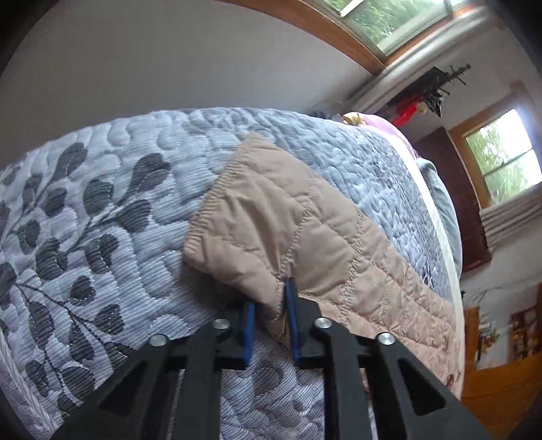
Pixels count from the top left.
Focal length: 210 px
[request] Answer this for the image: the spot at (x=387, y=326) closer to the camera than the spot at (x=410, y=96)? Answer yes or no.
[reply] Yes
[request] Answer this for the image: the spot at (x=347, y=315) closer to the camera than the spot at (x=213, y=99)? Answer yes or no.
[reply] Yes
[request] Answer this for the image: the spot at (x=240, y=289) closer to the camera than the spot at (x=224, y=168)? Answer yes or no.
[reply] Yes
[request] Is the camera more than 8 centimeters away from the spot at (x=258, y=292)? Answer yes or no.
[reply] Yes
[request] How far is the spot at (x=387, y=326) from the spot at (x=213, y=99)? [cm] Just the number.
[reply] 110.8
